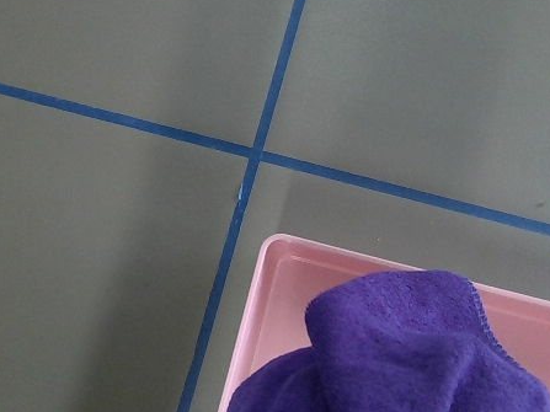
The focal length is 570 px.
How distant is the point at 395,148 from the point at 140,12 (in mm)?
268

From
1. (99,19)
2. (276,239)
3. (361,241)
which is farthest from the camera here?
(99,19)

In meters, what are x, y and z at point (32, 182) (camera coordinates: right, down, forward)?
(-0.218, -0.021, 0.521)

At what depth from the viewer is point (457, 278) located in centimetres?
25.6

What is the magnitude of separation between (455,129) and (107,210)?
0.321m

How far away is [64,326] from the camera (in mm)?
501

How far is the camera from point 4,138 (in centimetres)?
52.8

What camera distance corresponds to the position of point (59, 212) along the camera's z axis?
516 millimetres

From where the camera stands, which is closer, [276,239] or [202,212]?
[276,239]

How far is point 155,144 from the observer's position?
52.1 centimetres

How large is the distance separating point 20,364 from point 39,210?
135 mm

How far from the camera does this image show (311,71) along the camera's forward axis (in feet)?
1.715

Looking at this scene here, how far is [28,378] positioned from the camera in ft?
1.629

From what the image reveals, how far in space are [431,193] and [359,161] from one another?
0.228ft

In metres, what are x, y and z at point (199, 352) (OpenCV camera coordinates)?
(-0.065, 0.127, 0.494)

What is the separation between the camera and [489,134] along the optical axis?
50.8 cm

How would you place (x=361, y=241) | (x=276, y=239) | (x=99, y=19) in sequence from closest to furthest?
(x=276, y=239) → (x=361, y=241) → (x=99, y=19)

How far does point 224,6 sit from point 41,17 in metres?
0.172

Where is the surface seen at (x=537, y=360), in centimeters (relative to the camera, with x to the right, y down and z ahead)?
(22.4, 13.3, 47.8)

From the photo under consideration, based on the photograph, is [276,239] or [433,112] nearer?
[276,239]

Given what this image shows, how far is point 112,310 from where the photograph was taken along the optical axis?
0.502 metres

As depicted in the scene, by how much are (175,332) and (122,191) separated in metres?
0.135

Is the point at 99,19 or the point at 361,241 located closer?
the point at 361,241
